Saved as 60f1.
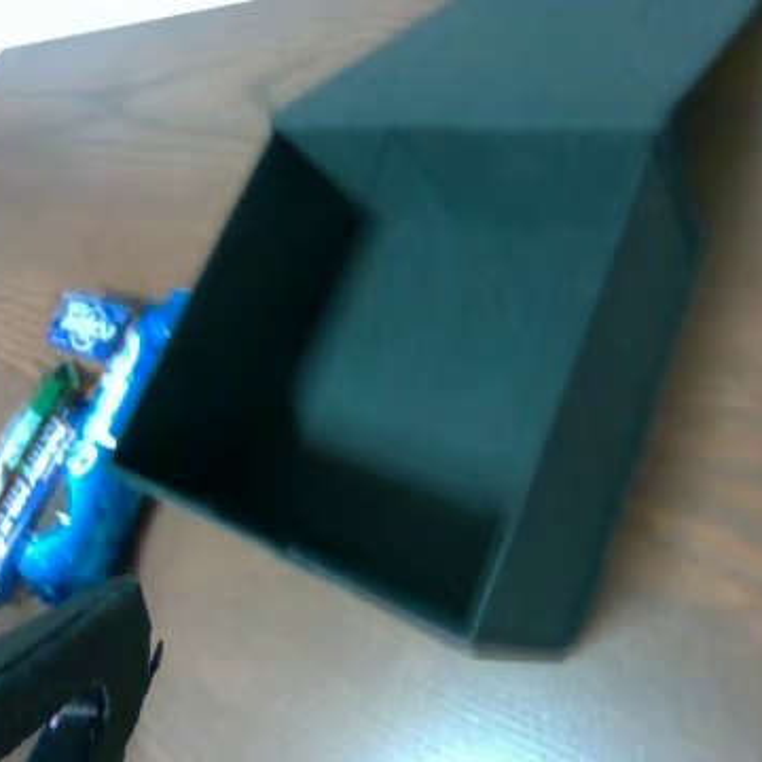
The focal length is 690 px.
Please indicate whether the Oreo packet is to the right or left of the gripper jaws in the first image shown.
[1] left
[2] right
1
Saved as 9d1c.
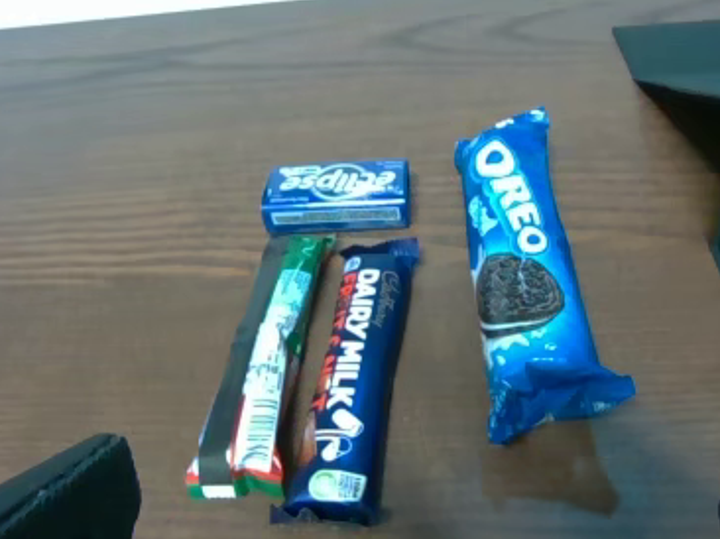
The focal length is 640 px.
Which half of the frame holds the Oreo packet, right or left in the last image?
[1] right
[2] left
1
